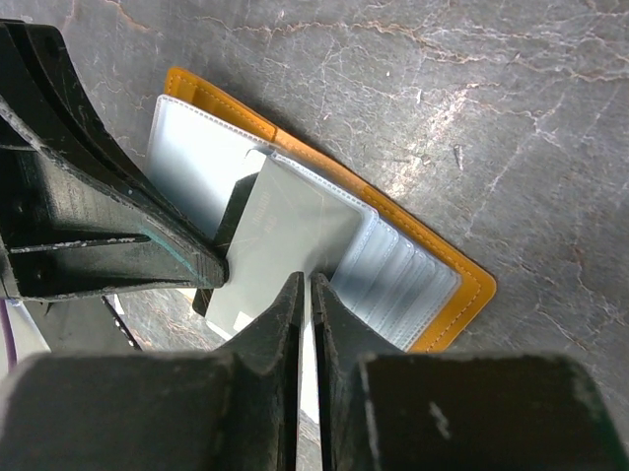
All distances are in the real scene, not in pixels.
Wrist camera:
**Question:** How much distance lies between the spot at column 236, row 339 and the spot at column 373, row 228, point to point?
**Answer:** 0.069m

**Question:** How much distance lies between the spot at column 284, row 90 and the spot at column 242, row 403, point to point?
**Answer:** 0.146m

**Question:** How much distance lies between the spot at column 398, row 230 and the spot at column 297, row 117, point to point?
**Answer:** 0.064m

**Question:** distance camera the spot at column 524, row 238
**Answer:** 0.120m

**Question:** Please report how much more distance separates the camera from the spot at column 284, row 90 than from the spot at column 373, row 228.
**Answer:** 0.024m

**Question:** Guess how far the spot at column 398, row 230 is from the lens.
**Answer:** 0.140m

